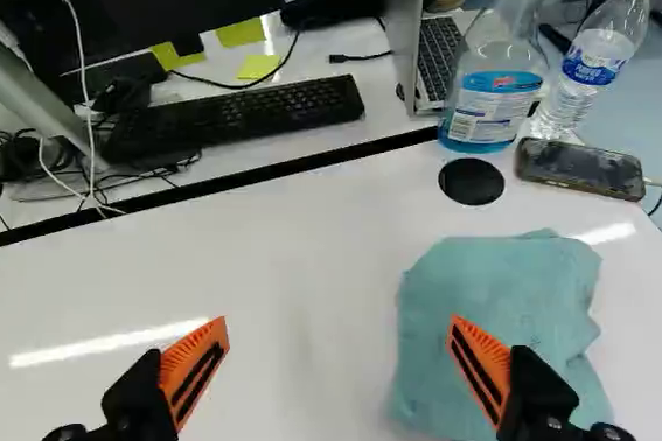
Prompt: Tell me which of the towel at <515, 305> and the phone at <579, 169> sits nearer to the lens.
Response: the towel

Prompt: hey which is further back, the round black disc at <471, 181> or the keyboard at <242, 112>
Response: the keyboard

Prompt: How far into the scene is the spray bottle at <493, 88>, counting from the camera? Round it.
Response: approximately 34 cm

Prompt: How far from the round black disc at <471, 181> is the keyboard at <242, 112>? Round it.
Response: approximately 39 cm

